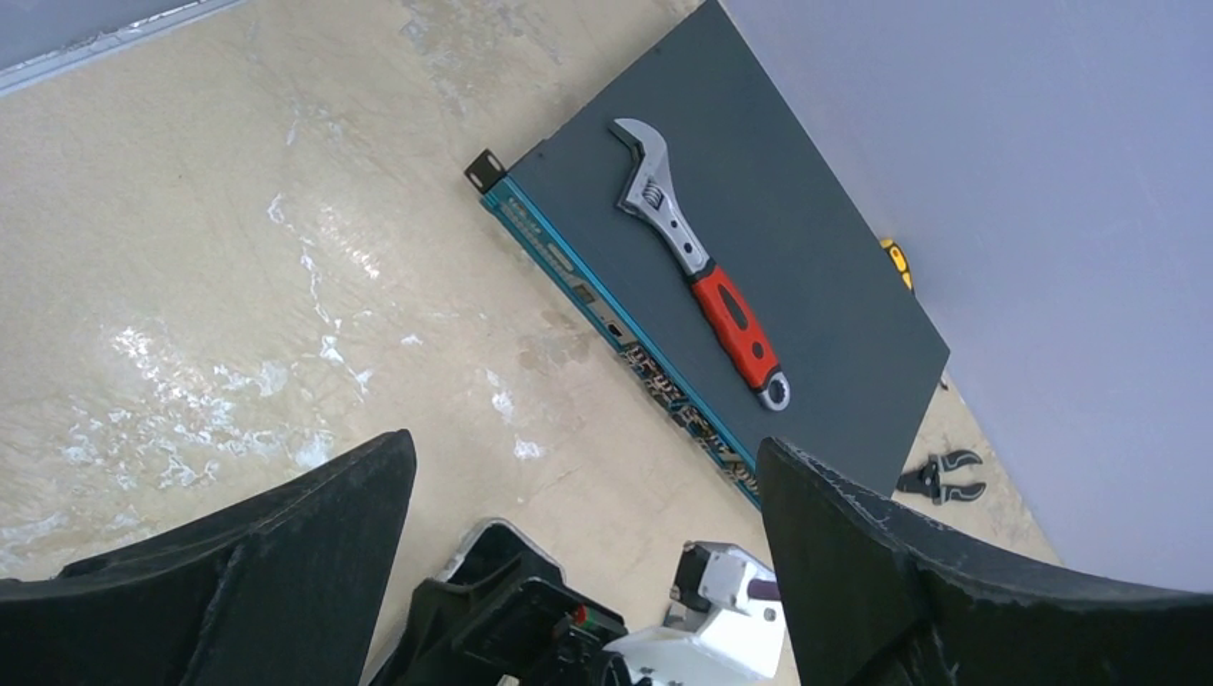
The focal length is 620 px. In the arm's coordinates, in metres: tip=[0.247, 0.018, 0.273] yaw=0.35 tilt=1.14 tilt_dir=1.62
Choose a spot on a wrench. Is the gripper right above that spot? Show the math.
Wrench: pixel (645, 200)
Where the gripper would land: (354, 466)
Gap right in the picture ≈ 0.167 m
Gap up in the picture ≈ 0.189 m
Picture right, in the arm's axes = (cos(yaw), sin(yaw)) = (cos(0.35), sin(0.35)) = (0.939, 0.343)
Picture up, in the arm's axes = (-sin(yaw), cos(yaw)) = (-0.343, 0.939)
Move = gap right * picture right + gap up * picture up = 0.167 * (0.939, 0.343) + 0.189 * (-0.343, 0.939) = (0.092, 0.235) m
New position = tip + move = (0.247, 0.018) + (0.092, 0.235) = (0.339, 0.253) m
Length of the move = sqrt(0.092^2 + 0.235^2) = 0.252 m
Lined up (within 0.02 m)? 0.252 >= 0.02, so no
